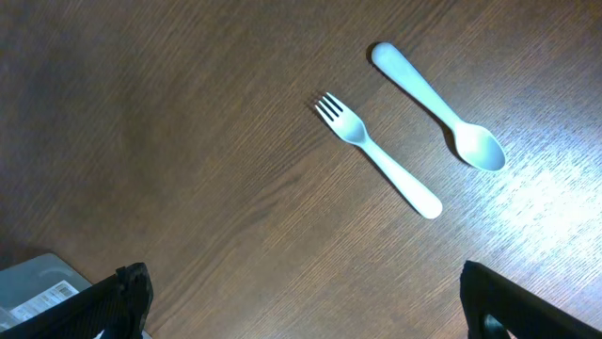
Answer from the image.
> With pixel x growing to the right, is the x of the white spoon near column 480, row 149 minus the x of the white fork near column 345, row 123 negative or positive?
positive
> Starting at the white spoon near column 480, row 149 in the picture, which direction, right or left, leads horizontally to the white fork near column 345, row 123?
left
